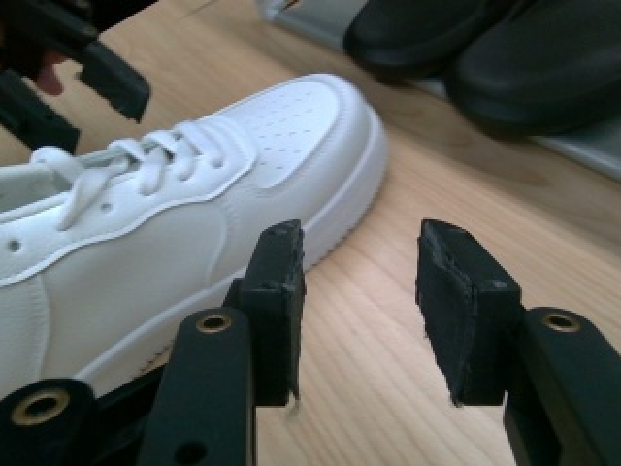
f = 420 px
whether the spot at (367, 80) is farther from the viewer than the spot at (243, 315)
yes
whether the spot at (340, 257) is farther from the viewer than the spot at (233, 200)
yes
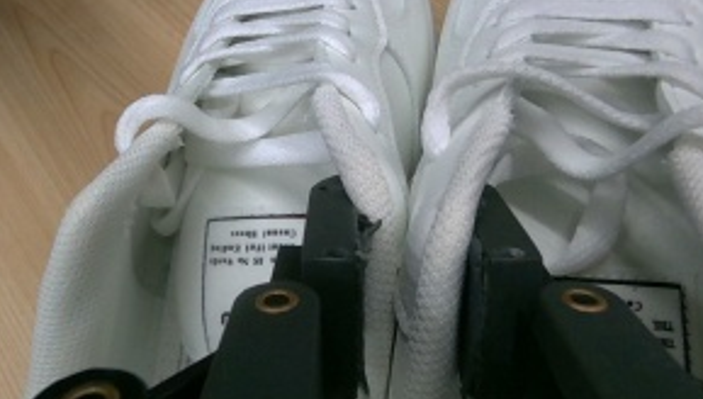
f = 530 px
whether the spot at (215, 49) is farther from the viewer than the spot at (263, 261)
yes
whether the spot at (643, 242) is farther from the viewer than the spot at (212, 193)
no
